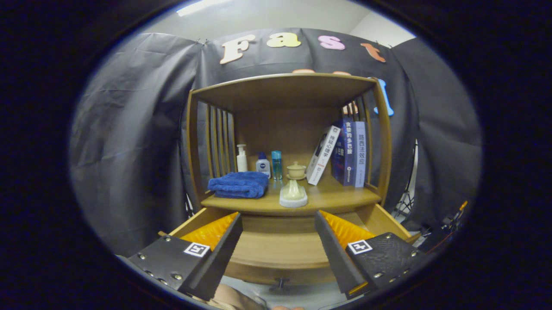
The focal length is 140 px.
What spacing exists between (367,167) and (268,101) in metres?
0.46

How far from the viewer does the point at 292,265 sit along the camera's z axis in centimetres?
23.8

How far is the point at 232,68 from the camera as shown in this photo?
68.5 cm

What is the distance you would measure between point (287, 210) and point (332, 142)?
306mm

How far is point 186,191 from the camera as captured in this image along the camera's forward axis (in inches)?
28.88

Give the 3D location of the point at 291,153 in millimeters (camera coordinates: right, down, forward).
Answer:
(54, -38, 668)

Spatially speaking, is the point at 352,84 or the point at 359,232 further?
the point at 352,84

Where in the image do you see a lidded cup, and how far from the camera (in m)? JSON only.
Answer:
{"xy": [296, 170], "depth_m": 0.563}

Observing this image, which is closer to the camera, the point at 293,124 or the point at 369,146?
the point at 369,146

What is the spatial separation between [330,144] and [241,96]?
36.8 centimetres

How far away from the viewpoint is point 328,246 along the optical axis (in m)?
0.09

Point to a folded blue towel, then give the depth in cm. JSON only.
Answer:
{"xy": [239, 184], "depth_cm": 40.0}

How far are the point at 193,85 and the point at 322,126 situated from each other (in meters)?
0.90

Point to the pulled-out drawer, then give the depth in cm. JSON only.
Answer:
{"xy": [276, 252], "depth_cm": 29.2}

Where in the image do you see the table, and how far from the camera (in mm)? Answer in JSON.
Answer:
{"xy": [327, 198], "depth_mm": 374}

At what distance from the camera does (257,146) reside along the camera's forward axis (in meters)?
0.68

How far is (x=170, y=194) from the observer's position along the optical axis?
618 mm

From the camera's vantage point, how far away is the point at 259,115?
25.68 inches

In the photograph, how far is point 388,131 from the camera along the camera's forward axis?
274 mm

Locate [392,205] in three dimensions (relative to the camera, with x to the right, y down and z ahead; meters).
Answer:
(0.832, 0.380, 0.739)

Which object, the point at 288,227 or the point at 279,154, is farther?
the point at 279,154
